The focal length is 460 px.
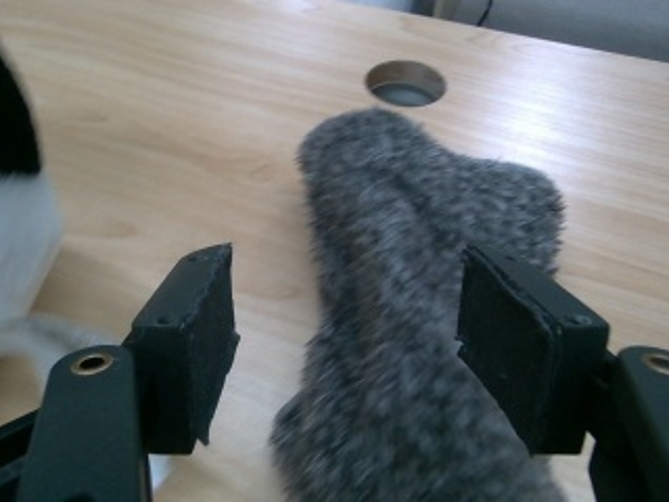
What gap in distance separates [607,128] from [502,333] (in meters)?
0.234

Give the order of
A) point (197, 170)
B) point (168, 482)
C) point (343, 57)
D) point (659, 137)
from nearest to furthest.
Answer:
point (168, 482), point (197, 170), point (659, 137), point (343, 57)

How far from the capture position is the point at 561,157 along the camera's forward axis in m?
0.245

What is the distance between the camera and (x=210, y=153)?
240 mm

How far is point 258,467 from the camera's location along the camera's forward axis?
15.1 cm

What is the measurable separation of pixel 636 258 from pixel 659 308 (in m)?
0.025

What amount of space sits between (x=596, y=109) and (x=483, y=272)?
0.239 meters

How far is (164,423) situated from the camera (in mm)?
63

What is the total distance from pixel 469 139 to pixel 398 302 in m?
0.167

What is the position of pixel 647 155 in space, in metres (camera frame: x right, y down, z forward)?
(0.164, -0.050, 0.247)

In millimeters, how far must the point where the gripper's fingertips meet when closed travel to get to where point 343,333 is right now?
55

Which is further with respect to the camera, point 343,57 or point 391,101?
point 343,57

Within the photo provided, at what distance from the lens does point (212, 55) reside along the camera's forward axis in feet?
0.978

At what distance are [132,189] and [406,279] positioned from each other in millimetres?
165

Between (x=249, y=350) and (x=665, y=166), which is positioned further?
(x=665, y=166)

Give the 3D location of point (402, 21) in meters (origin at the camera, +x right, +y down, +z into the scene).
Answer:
(0.048, -0.164, 0.327)

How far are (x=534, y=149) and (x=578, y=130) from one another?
0.032 metres

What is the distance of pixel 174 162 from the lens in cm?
23.6

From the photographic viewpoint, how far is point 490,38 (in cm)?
31.5

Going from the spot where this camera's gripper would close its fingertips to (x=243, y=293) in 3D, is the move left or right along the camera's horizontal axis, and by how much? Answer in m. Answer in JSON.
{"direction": "left", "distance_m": 0.041}

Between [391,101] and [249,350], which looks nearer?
[249,350]

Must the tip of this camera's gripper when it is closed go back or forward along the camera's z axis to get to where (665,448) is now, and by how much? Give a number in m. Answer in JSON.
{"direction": "back", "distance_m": 0.066}

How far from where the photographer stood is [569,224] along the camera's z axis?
0.712ft

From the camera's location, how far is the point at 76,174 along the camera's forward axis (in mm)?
229

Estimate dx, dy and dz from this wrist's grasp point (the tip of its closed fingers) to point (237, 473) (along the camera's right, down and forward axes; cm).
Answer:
(-3.5, 6.8, 3.7)

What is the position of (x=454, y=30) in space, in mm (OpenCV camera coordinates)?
(84, -154, 321)

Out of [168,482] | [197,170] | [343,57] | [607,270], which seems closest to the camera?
[168,482]
